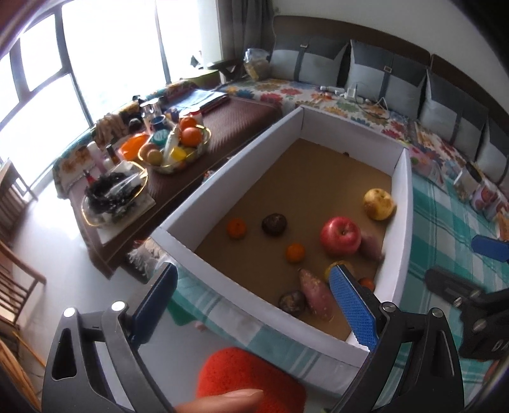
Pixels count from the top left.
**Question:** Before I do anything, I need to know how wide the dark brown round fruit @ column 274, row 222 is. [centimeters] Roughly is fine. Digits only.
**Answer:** 4

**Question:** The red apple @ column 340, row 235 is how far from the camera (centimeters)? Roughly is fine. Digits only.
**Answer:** 27

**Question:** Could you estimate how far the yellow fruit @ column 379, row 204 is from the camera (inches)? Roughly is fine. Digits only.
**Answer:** 12

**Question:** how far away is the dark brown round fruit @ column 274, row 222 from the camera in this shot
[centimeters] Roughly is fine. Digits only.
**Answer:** 32

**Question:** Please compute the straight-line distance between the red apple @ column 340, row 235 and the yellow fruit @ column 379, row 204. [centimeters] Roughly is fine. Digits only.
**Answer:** 13

